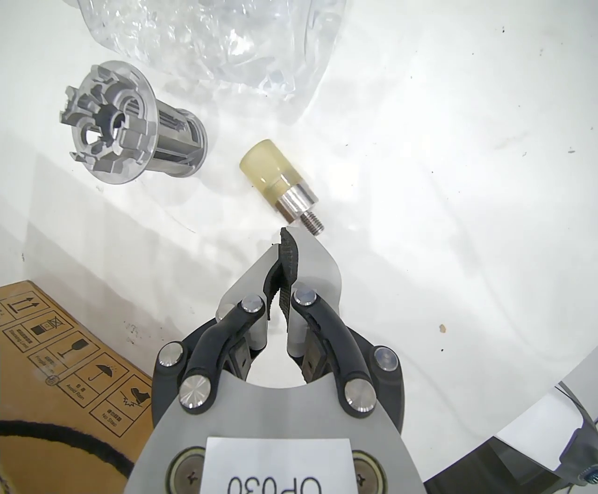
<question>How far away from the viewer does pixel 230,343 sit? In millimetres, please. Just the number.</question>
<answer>71</answer>
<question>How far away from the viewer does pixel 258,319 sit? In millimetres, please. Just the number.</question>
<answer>81</answer>
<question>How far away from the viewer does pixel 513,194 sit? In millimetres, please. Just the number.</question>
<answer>107</answer>
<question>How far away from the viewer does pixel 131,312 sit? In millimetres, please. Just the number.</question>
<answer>191</answer>
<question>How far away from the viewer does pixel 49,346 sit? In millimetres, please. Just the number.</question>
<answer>181</answer>
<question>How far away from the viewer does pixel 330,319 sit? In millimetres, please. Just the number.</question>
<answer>76</answer>
